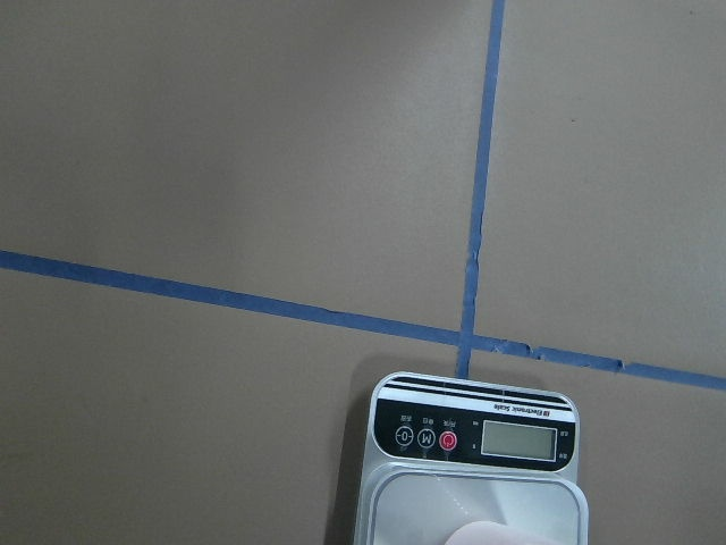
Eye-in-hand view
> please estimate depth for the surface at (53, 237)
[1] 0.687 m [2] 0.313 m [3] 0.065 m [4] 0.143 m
[2] 0.313 m
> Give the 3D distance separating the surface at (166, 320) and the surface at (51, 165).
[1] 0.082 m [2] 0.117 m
[2] 0.117 m
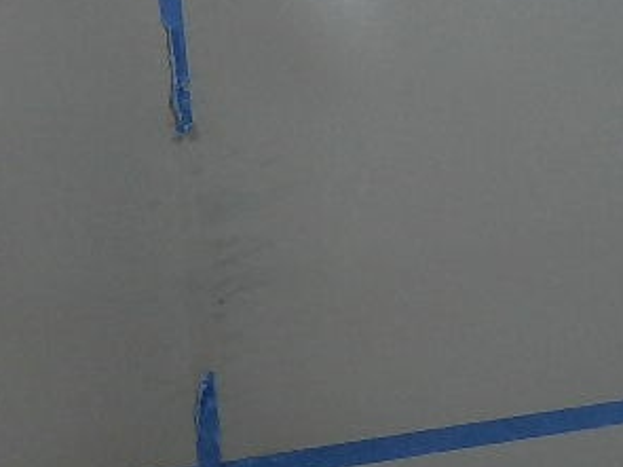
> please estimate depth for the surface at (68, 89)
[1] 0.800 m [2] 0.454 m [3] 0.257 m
[2] 0.454 m
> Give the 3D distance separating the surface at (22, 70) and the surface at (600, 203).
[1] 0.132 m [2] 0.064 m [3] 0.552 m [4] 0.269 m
[4] 0.269 m
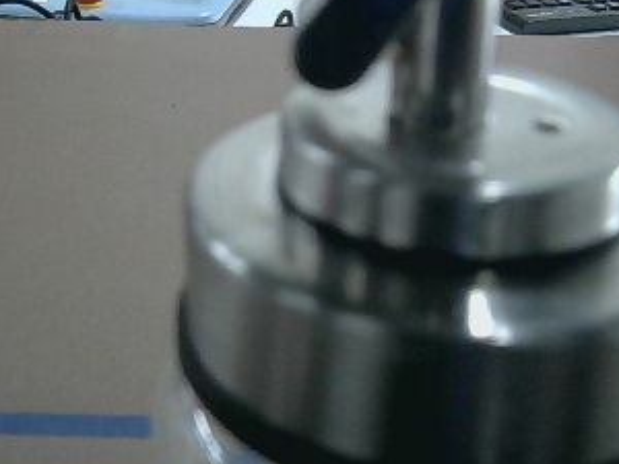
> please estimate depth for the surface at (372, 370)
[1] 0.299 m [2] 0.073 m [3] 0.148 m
[2] 0.073 m
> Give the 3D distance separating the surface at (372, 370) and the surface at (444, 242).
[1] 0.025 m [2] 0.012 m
[2] 0.012 m
